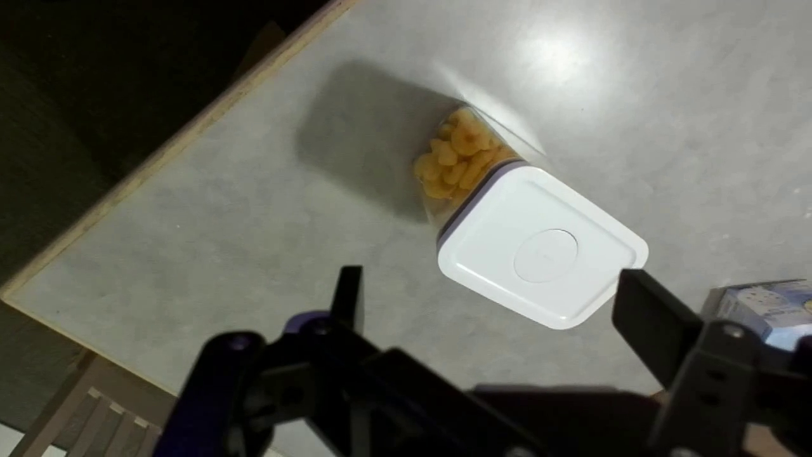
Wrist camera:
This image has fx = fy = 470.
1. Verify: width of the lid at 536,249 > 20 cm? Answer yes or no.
No.
